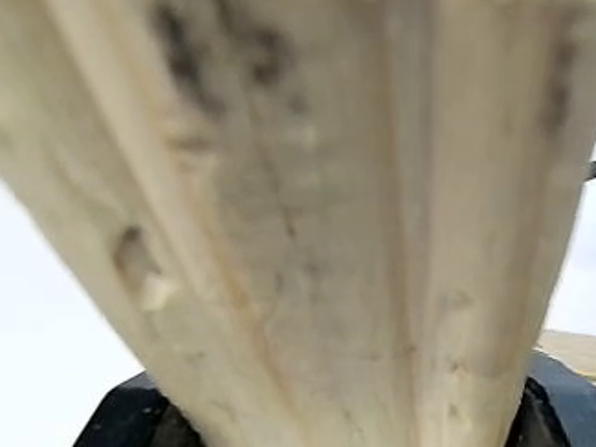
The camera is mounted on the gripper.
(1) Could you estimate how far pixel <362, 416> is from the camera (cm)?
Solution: 6.0 centimeters
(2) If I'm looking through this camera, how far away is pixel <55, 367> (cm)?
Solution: 30.0 centimeters
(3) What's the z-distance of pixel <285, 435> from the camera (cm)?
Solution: 6.5 centimeters
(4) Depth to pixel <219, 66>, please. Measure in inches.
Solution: 1.7 inches
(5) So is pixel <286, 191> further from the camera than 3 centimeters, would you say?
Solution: yes
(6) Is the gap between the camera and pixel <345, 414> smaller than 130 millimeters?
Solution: yes
